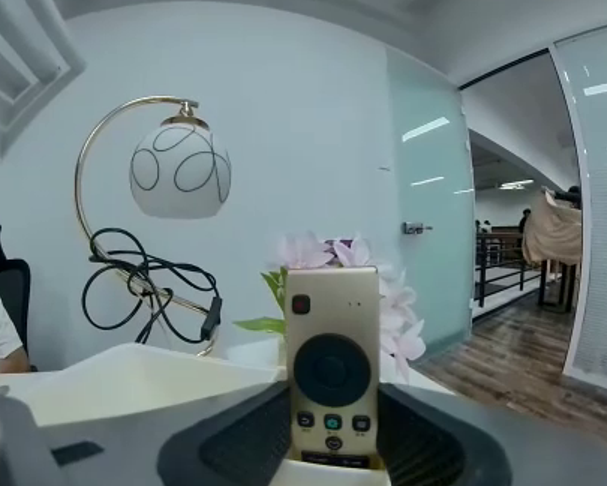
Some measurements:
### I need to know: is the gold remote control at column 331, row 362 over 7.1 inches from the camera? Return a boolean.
false

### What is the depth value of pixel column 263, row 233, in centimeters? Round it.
111 centimeters

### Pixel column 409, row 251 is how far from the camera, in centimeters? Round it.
136 centimeters

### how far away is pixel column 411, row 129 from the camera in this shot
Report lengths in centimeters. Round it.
141 centimeters

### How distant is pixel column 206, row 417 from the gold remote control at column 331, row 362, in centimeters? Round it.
6 centimeters

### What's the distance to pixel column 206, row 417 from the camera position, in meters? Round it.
0.06 meters

